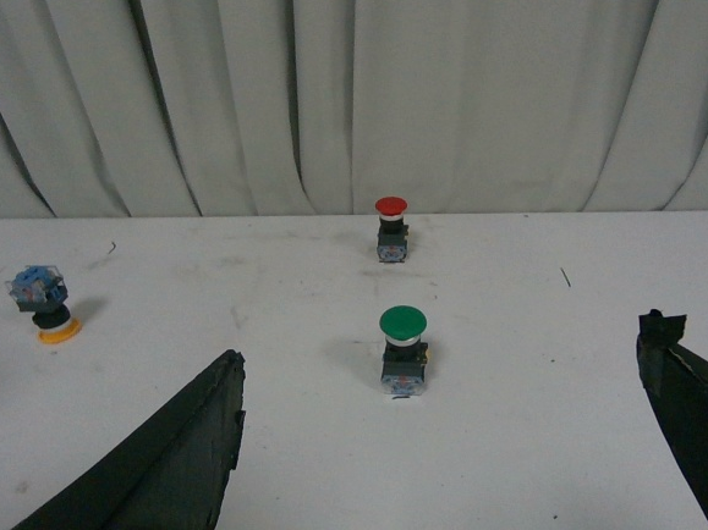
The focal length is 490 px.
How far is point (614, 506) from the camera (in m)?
0.336
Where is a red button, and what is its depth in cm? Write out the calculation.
Location: (391, 205)
Opposite edges: (376, 206), (406, 206)
Size in the image = 406 - 376 = 30 px
Actual size: about 3.6 cm
Depth = focal length * actual size / size in the image = 490 * 3.6 / 30 = 58.8 cm
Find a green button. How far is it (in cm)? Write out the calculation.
Location: (402, 323)
Opposite edges: (379, 323), (426, 323)
Size in the image = 426 - 379 = 47 px
Actual size: about 3.8 cm
Depth = focal length * actual size / size in the image = 490 * 3.8 / 47 = 39.6 cm
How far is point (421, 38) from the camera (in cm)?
55.7
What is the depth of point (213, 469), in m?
0.086
